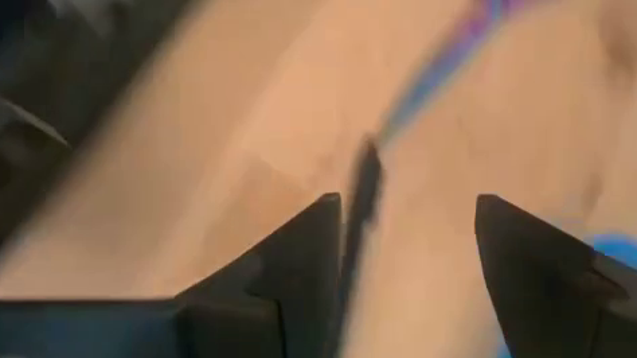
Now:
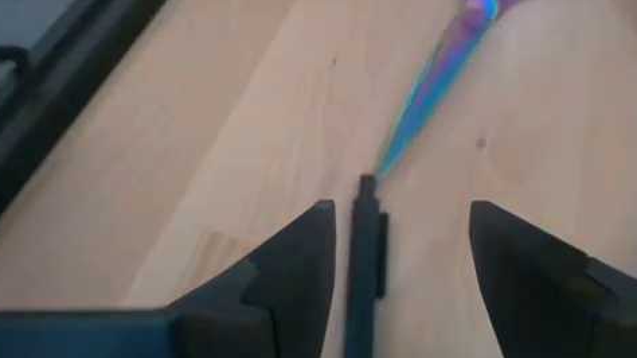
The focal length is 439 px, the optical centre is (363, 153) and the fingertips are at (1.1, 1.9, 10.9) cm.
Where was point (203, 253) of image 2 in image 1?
[245, 187]
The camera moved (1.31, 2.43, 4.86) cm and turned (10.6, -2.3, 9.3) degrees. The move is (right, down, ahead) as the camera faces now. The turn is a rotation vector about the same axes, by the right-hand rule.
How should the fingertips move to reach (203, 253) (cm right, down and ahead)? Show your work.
In image 1: (245, 187)
Lens distortion: small
Corrected for the turn = (245, 187) rotated by (-10.6, 2.3, -9.3) degrees = (274, 288)
Disparity in x = 274 - 203 = 71 px
Pixels from centre = 274 - 363 = -89 px
Depth = (focal length * move right - pixels from centre * move ahead) / disparity = (439 * 1.31 - (-89) * 4.86) / 71 = (575.09 - (-432.54)) / 71 = 1007.63 / 71 = 14.2 cm
Right of the camera = (x - centre x) * depth / focal length = (203 - 363) * 14.2 / 439 = -5.2 cm
Down from the camera = (y - centre y) * depth / focal length = (253 - 153) * 14.2 / 439 = 3.2 cm
Offset = (right, down, depth) - fingertips = (-5.2, 3.2, 14.2) - (1.1, 1.9, 10.9) = (-6.3, 1.3, 3.3) cm
Between the fingers? no
